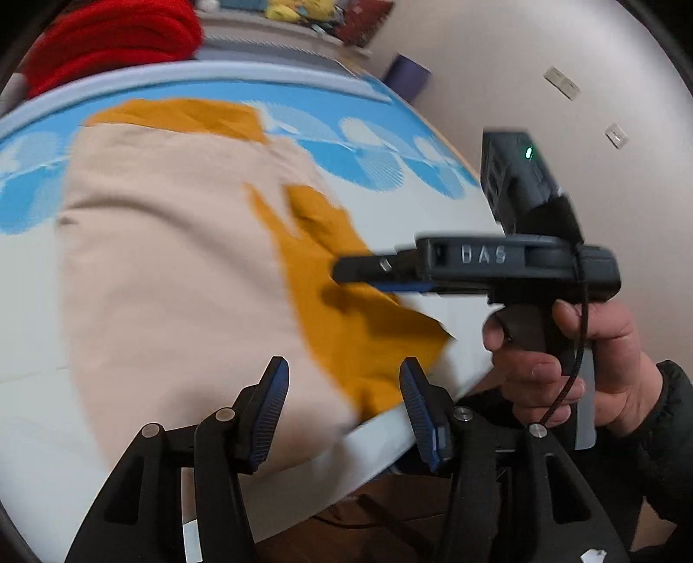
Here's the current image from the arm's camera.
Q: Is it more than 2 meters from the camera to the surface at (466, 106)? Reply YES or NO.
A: NO
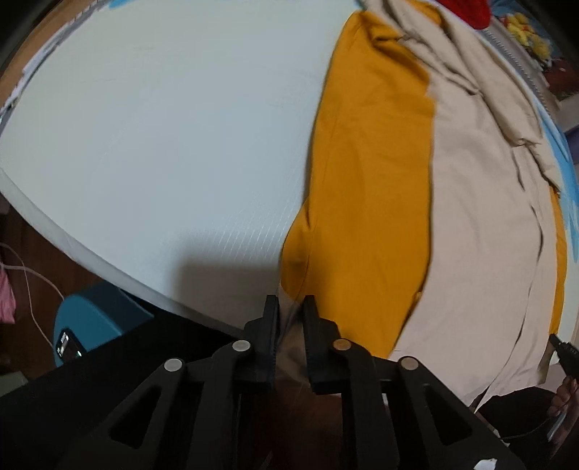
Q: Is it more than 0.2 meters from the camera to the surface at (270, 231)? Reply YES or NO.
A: NO
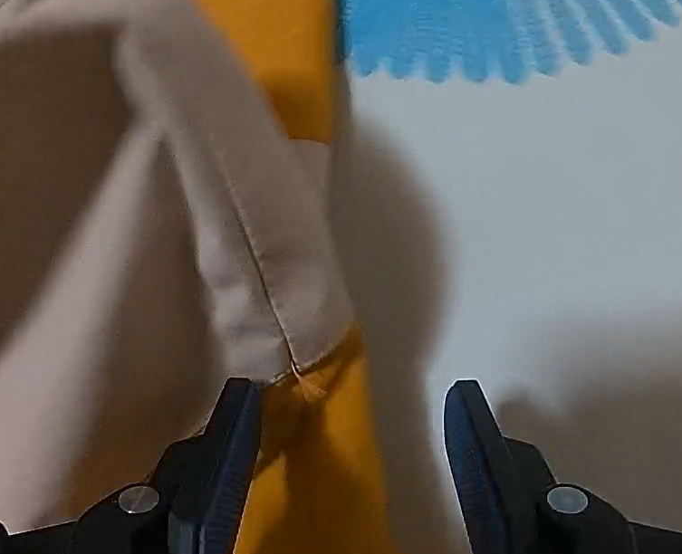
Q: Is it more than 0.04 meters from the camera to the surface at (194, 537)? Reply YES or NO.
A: YES
